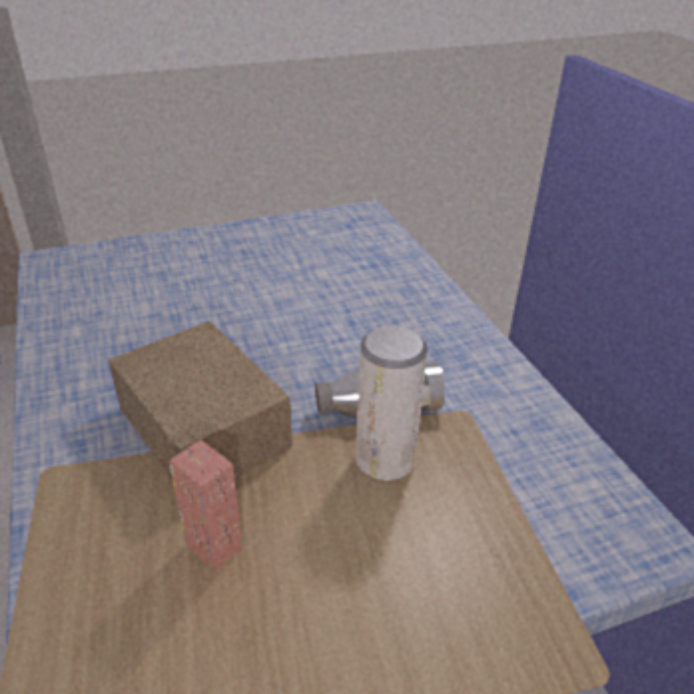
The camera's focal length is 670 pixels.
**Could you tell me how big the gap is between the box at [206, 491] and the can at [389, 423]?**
12 centimetres

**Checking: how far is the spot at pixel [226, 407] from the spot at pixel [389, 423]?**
14 centimetres

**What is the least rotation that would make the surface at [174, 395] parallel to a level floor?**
0°

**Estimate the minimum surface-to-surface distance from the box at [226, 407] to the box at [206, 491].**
3 centimetres

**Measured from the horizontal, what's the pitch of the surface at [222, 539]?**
90°

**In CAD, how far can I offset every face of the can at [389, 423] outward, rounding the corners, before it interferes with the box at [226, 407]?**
6 centimetres

